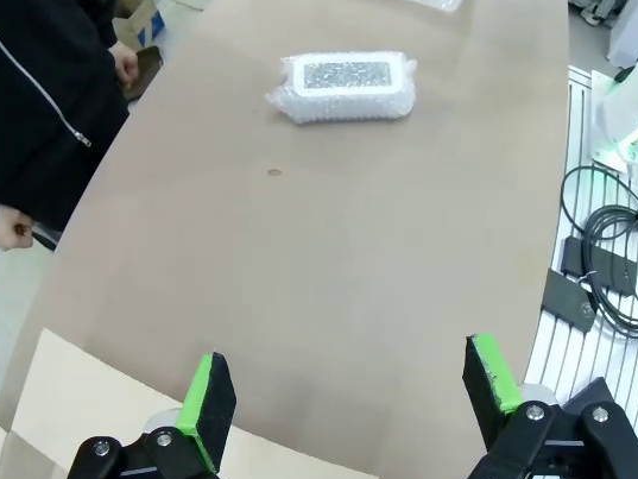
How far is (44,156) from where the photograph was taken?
1.822 ft

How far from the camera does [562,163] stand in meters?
0.516

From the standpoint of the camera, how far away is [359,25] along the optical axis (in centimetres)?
60.2

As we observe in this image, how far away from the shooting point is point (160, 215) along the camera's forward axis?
0.511 m

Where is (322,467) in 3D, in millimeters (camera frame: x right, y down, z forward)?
(2, 185, 315)

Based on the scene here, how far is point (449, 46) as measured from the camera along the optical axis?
584mm

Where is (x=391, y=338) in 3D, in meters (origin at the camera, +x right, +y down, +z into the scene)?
(0.078, 0.107, 0.454)

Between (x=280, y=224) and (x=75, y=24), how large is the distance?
0.451m

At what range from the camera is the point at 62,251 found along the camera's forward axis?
502 mm

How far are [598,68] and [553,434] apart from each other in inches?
87.82

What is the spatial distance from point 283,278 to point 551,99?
0.467 m

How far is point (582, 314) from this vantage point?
0.576 m

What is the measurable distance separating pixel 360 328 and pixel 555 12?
65.1 cm

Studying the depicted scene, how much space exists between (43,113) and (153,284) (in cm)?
31.1

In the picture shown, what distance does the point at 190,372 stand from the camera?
1.473ft

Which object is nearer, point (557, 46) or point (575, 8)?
point (557, 46)

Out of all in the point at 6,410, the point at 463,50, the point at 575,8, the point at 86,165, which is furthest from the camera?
the point at 575,8

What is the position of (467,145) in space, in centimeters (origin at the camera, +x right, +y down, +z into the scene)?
(19.3, -12.2, 52.7)

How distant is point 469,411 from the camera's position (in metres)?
0.424

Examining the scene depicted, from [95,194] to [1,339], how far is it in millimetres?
1354

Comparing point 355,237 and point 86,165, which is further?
point 86,165

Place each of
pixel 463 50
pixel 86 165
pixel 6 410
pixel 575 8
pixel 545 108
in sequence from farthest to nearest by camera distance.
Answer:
pixel 575 8, pixel 86 165, pixel 463 50, pixel 545 108, pixel 6 410
